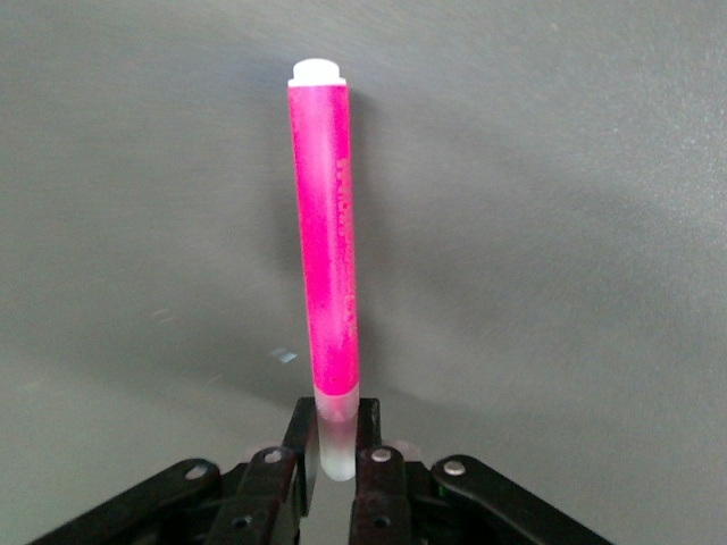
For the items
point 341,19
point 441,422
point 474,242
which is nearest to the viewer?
point 341,19

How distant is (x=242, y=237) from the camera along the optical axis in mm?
160

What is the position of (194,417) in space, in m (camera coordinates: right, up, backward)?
(-0.077, -0.062, -0.195)

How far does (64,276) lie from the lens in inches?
6.91

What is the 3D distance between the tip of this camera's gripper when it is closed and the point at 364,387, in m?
0.024

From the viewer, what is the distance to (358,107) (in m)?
0.139

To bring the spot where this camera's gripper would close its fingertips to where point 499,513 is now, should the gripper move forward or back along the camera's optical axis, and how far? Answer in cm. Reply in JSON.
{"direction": "back", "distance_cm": 7.1}

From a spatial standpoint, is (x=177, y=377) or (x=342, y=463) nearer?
(x=342, y=463)

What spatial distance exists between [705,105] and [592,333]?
79 millimetres

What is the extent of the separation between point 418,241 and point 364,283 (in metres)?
0.025

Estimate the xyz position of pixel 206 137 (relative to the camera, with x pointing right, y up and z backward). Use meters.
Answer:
(-0.054, 0.047, -0.148)

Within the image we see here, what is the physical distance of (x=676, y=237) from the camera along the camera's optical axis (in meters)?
0.142

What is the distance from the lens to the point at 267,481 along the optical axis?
10.6 cm

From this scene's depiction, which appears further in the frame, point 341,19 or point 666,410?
point 666,410

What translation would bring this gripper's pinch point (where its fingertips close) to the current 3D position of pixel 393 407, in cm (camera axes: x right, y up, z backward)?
(2.1, 0.9, -1.6)

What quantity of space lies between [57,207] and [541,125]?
174 millimetres

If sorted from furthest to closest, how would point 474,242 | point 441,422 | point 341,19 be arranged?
point 441,422 > point 474,242 > point 341,19

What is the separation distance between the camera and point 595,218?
143 millimetres

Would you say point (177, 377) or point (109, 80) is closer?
point (109, 80)

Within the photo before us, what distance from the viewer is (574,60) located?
0.128 metres

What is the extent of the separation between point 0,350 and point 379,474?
0.612ft

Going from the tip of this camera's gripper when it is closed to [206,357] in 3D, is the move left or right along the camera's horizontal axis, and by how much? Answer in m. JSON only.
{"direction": "left", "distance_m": 0.056}

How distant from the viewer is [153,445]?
0.204 metres

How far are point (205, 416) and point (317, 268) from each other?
0.106m

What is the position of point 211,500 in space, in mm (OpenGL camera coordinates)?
(-38, -55, -107)

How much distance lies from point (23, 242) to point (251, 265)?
9.3 centimetres

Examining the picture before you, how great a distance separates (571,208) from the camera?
14.3 cm
